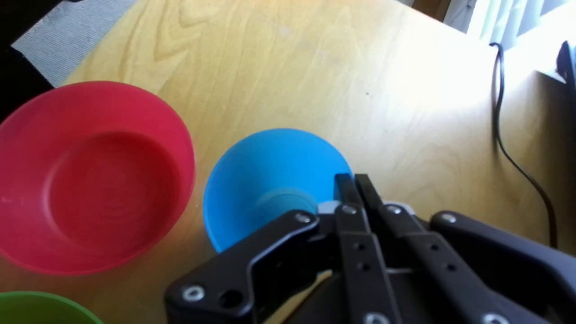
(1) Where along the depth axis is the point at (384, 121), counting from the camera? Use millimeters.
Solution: Along the camera's viewing axis, the point at (384, 121) is 289 millimeters out.
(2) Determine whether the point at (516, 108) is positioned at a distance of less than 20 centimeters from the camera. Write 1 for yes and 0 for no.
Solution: 0
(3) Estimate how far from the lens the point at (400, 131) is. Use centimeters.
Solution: Along the camera's viewing axis, the point at (400, 131) is 28.8 centimeters out.
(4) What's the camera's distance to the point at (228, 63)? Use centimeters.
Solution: Relative to the camera, the point at (228, 63) sits at a depth of 28.4 centimeters.
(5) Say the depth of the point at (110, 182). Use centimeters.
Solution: The point at (110, 182) is at a depth of 23.6 centimeters.
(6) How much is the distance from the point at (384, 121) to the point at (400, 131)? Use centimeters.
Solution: Between the point at (384, 121) and the point at (400, 131), the distance is 1.6 centimeters.
